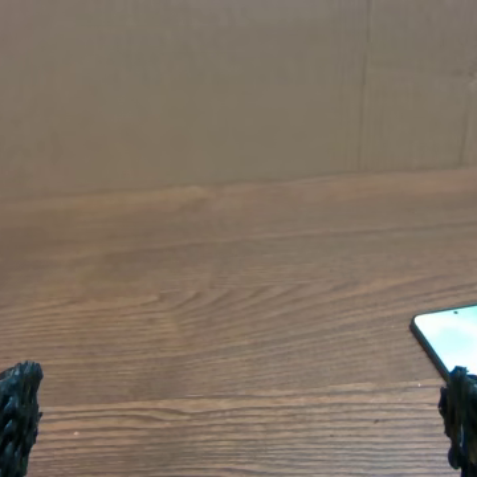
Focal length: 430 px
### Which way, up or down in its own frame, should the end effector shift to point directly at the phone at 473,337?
Down

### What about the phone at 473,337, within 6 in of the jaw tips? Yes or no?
No

